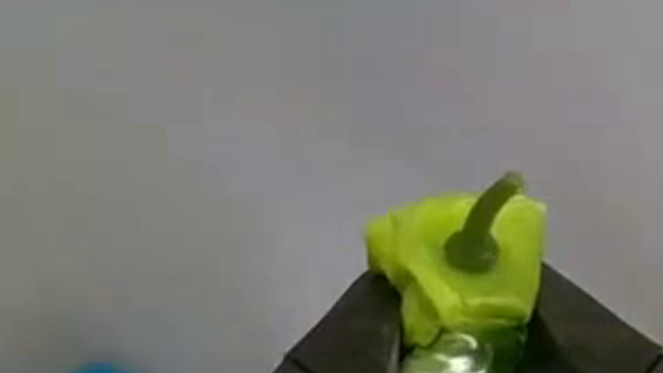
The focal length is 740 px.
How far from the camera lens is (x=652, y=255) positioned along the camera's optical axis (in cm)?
21.9

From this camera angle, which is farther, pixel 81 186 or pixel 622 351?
pixel 81 186

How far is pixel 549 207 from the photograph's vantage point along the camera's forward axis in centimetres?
22.1

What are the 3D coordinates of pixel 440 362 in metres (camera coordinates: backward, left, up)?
(-0.087, -0.013, -0.021)

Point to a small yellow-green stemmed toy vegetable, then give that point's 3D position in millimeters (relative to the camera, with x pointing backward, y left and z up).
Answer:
(453,273), at (-87, -15, -10)

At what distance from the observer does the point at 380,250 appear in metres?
0.094

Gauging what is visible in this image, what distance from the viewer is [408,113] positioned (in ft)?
0.722

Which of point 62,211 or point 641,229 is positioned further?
point 62,211

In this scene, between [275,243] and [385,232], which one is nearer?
[385,232]

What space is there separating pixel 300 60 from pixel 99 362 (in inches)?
5.61

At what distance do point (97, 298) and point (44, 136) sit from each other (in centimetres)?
6.1

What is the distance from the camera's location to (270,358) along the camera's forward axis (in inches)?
10.44

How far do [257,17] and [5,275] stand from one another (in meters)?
0.139

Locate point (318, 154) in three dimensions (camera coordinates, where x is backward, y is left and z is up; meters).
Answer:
(-0.232, 0.003, 0.010)

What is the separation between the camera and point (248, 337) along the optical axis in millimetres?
264

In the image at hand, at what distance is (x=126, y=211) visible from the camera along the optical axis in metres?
0.256

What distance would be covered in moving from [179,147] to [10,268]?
0.086 meters

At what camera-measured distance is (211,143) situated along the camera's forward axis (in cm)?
23.9
